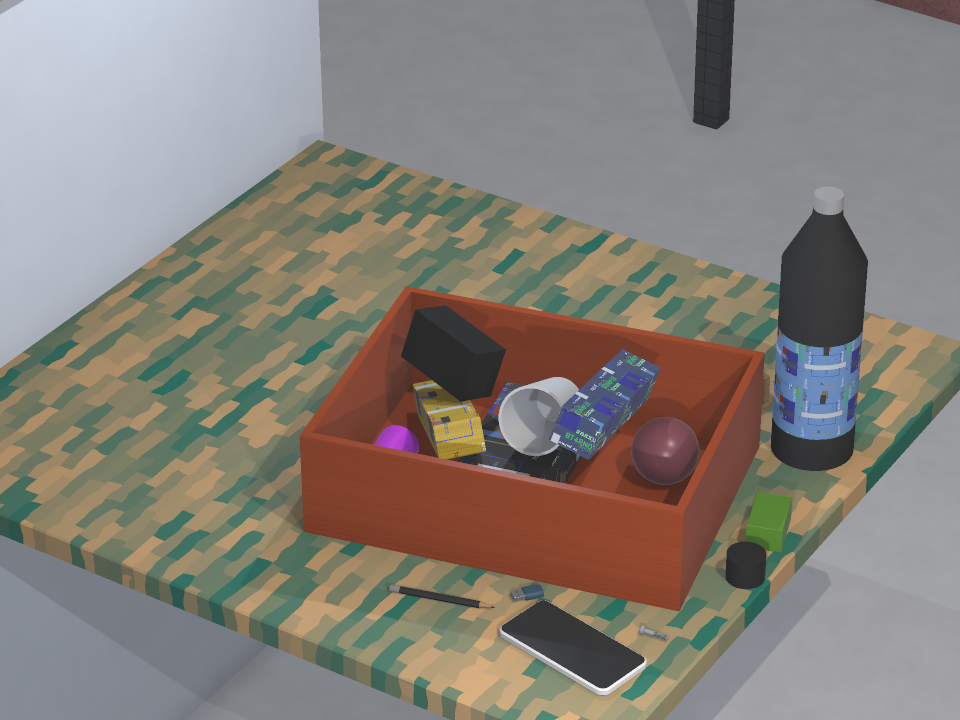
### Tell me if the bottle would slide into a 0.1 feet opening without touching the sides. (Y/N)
N

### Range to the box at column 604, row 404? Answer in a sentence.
It's roughly 9.8 feet from the lens.

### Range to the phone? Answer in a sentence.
It's roughly 9.5 feet from the lens.

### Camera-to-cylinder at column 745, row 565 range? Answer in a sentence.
It's 9.7 feet away.

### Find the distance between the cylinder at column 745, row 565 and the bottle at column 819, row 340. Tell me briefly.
Roughly 0.8 feet in a straight line.

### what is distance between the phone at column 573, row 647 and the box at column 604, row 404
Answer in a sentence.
I'd say 0.8 feet.

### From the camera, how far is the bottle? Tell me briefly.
Roughly 10.0 feet from the viewpoint.

